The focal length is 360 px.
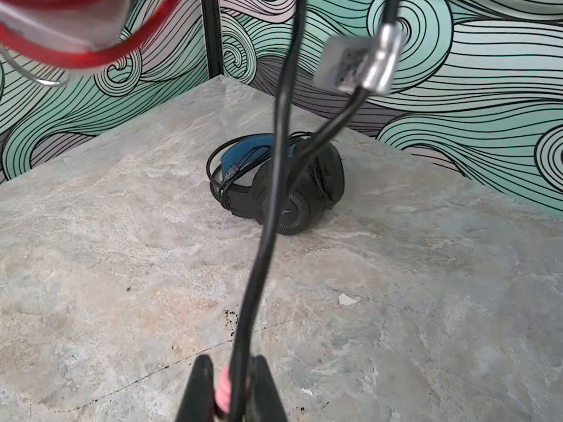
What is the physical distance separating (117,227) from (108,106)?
13.49 inches

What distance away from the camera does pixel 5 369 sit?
37.8 centimetres

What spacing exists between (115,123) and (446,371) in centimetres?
72.8

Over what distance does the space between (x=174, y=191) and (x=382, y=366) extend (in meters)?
0.372

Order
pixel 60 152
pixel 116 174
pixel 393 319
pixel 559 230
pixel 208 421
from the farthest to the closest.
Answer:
pixel 60 152 → pixel 116 174 → pixel 559 230 → pixel 393 319 → pixel 208 421

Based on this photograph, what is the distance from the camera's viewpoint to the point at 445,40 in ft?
1.846

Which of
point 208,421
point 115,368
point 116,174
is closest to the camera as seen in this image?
point 208,421

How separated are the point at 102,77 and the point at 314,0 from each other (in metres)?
0.452

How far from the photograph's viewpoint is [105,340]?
1.334ft

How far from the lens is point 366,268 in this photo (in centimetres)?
49.6

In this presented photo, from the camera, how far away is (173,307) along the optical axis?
0.441 m

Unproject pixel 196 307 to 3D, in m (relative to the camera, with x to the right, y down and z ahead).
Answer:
(-0.106, 0.109, 0.443)

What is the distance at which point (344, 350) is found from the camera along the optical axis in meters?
0.422

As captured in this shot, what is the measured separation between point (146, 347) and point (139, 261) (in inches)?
4.61

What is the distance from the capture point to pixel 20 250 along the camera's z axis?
1.588 feet

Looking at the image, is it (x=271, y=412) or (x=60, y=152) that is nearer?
(x=271, y=412)

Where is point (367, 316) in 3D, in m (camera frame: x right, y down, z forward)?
(0.095, 0.111, 0.451)

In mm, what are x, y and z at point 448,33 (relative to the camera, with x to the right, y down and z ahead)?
(244, -251, 556)

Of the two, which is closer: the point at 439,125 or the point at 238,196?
the point at 238,196

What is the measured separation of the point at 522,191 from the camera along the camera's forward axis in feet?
1.978

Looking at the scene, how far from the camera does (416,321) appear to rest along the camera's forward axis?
1.481ft

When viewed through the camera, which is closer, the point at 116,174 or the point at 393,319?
the point at 393,319

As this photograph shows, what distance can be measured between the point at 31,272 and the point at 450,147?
671 mm
